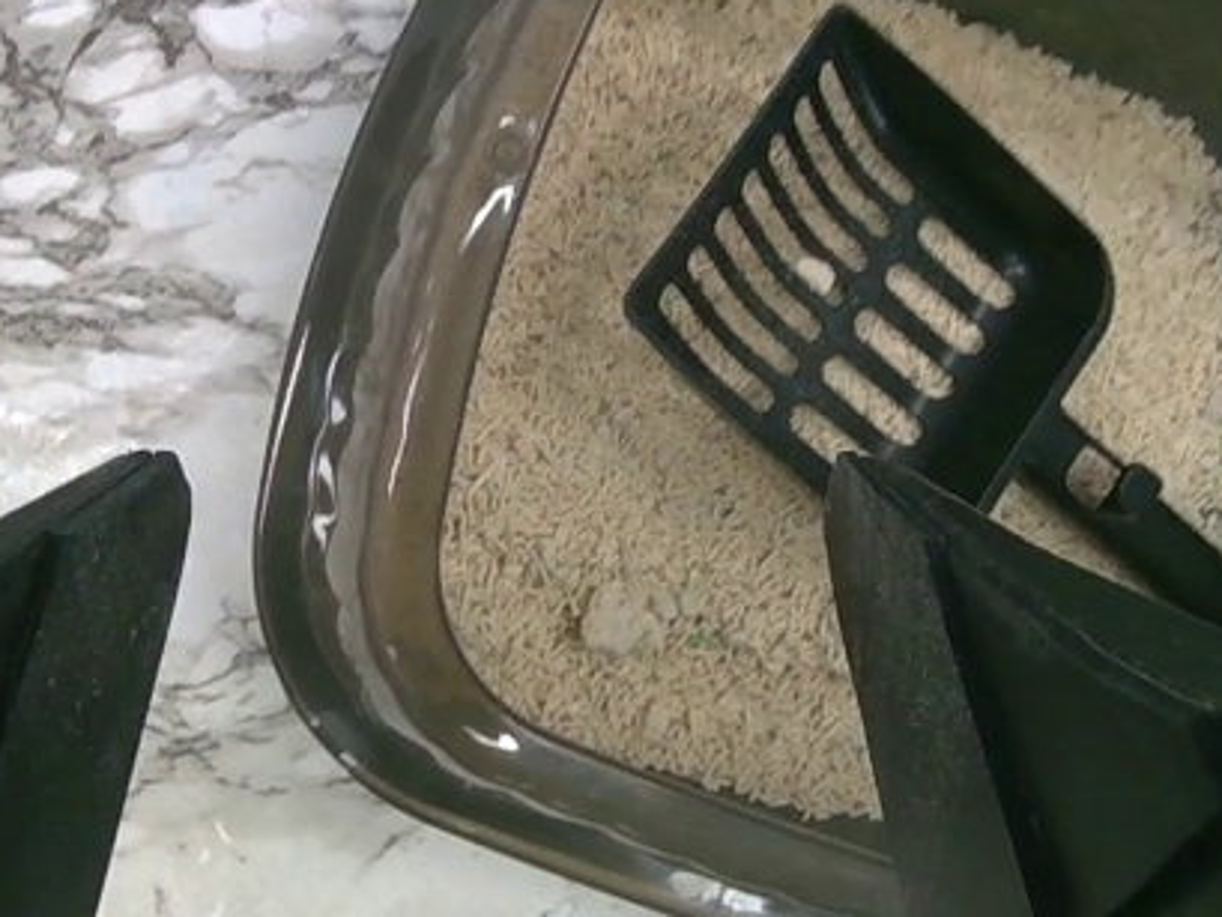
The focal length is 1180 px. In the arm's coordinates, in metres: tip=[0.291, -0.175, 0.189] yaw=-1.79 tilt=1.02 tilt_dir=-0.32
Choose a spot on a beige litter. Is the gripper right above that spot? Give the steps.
Beige litter: at (637, 589)
Where the gripper would land: (463, 487)
Offset right in the image ~ 0.054 m
Offset up in the image ~ -0.025 m
Image right, in the arm's axes = (cos(yaw), sin(yaw)) = (cos(-1.79), sin(-1.79)) = (-0.217, -0.976)
Image up, in the arm's axes = (-sin(yaw), cos(yaw)) = (0.976, -0.217)
Move = offset right * image right + offset up * image up = 0.054 * (-0.217, -0.976) + (-0.025) * (0.976, -0.217) = (-0.036, -0.047) m
New position = tip + move = (0.291, -0.175) + (-0.036, -0.047) = (0.255, -0.222) m
Distance to move = sqrt((-0.036)**2 + (-0.047)**2) = 0.059 m
Lined up (within 0.02 m)? 0.059 >= 0.02, so no
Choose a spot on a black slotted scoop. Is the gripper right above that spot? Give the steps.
Black slotted scoop: at (876, 288)
Where the gripper would land: (463, 487)
Offset right in the image ~ 0.119 m
Offset up in the image ~ 0.055 m
Image right, in the arm's axes = (cos(yaw), sin(yaw)) = (cos(-1.79), sin(-1.79)) = (-0.217, -0.976)
Image up, in the arm's axes = (-sin(yaw), cos(yaw)) = (0.976, -0.217)
Move = offset right * image right + offset up * image up = 0.119 * (-0.217, -0.976) + 0.055 * (0.976, -0.217) = (0.028, -0.128) m
New position = tip + move = (0.291, -0.175) + (0.028, -0.128) = (0.319, -0.303) m
Distance to move = sqrt(0.028**2 + (-0.128)**2) = 0.131 m
Lined up (within 0.02 m)? 0.131 >= 0.02, so no
